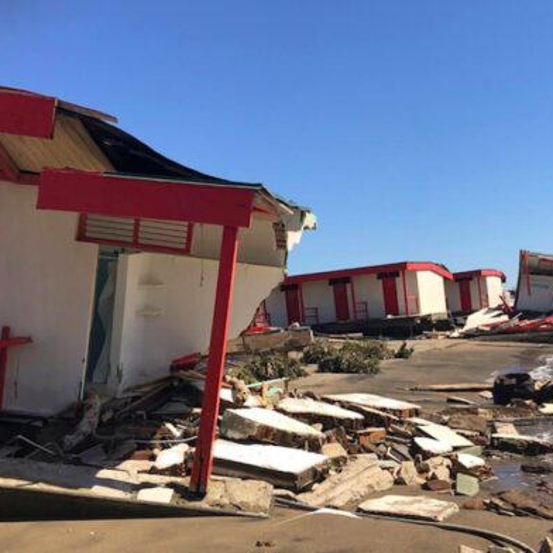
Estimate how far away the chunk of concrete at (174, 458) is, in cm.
688.3
